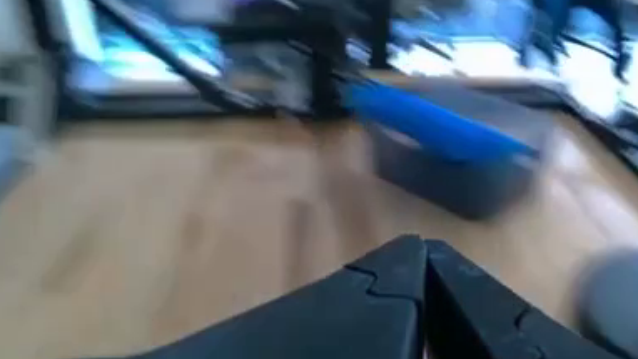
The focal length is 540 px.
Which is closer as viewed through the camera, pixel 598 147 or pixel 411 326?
pixel 411 326

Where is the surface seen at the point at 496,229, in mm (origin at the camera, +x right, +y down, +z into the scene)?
(177, 50, 524)

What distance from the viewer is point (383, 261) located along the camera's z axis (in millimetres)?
92

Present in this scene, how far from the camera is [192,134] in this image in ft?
2.40

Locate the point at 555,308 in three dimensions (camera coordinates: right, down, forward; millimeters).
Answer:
(195, 106, 429)

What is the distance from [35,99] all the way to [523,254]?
24.76 inches

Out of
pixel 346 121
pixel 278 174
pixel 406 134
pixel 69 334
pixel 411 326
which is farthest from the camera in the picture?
pixel 346 121

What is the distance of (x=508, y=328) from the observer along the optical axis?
0.216 ft

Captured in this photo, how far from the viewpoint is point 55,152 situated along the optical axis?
27.09 inches

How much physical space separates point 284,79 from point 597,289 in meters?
0.51

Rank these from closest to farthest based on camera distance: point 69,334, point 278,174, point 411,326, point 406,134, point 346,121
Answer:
point 411,326 < point 69,334 < point 406,134 < point 278,174 < point 346,121

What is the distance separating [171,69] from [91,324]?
434 millimetres

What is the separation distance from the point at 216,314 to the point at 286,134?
33.3 cm

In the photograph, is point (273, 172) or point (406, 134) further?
point (273, 172)

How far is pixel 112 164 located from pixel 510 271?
18.24 inches

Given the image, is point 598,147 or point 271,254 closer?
point 271,254

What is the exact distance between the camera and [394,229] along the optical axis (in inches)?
20.99

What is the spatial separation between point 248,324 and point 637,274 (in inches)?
17.45

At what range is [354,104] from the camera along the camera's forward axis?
574 mm

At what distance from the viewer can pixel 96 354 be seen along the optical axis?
412mm

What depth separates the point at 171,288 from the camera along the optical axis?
0.47m

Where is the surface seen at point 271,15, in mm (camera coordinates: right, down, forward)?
(-60, -212, 707)

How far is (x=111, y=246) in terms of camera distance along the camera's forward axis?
525 millimetres
